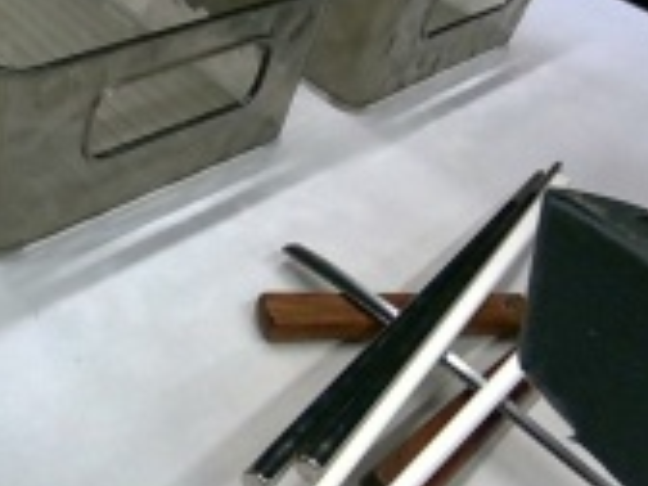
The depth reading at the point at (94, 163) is 271 millimetres.
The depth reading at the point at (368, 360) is 259 millimetres.
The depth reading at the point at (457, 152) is 400 millimetres.
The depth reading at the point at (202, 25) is 266 millimetres.
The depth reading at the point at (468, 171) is 390 millimetres.
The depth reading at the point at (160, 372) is 257 millimetres.
